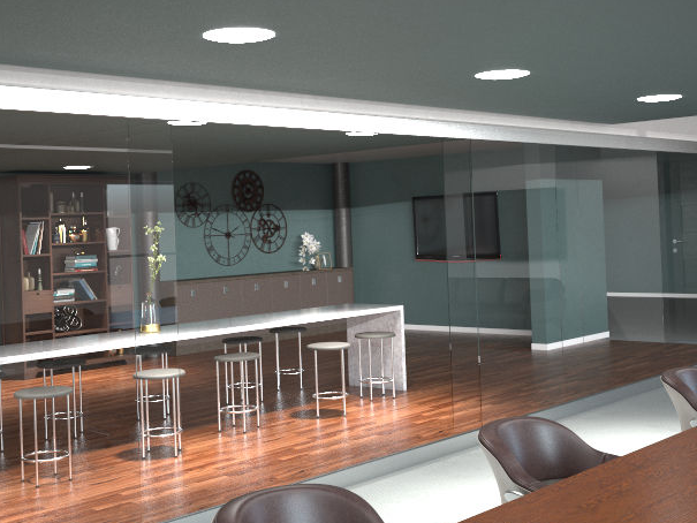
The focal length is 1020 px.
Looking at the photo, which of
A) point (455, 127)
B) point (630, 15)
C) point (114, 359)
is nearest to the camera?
point (630, 15)

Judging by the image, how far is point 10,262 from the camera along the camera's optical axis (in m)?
4.03

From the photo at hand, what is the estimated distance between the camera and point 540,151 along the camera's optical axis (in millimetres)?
6889

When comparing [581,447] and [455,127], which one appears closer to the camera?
[581,447]

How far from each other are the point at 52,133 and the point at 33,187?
239mm

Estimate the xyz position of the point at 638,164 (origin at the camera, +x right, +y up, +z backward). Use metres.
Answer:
(2.27, 0.76, -7.94)

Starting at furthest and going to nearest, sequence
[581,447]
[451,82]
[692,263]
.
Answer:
[692,263]
[451,82]
[581,447]

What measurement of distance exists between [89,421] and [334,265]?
9662 mm

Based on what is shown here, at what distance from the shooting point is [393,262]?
13.4 metres

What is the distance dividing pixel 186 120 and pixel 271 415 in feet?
11.3

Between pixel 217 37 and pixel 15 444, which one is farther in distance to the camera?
pixel 15 444

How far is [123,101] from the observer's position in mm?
4392

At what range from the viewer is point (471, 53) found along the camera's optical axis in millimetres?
4008

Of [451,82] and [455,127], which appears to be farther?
[455,127]

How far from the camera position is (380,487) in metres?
5.39

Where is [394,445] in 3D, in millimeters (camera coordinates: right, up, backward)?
(286, -1136, -6398)

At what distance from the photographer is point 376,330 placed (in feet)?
28.3

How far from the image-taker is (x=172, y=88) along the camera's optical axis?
4490 millimetres

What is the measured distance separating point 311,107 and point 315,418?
9.64 ft

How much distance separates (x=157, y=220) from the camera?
15.0 feet

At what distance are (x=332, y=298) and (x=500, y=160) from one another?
693 cm

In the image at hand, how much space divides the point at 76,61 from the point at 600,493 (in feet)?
8.27

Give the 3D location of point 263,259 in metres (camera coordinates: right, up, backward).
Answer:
(-1.08, 0.03, -12.93)
